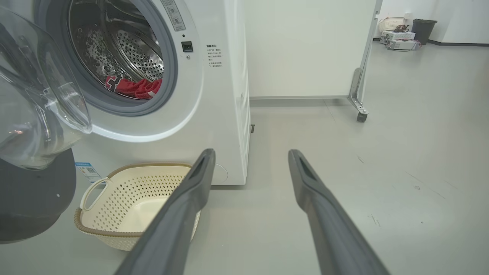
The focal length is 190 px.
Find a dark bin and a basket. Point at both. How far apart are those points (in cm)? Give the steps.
Dark bin: pixel (422, 29), depth ~ 194.3 cm
Basket: pixel (115, 191), depth ~ 53.5 cm
Offset in the image plane ~ 278.0 cm
Depth offset = 194.3 - 53.5 = 140.8 cm
Distance = sqrt(offset in the image plane**2 + depth offset**2) = sqrt(278.0**2 + 140.8**2) = 311.6 cm
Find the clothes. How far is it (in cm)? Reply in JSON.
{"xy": [137, 87], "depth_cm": 52.5}
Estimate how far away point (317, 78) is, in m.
0.946
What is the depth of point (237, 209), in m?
0.578
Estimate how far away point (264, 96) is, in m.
1.031
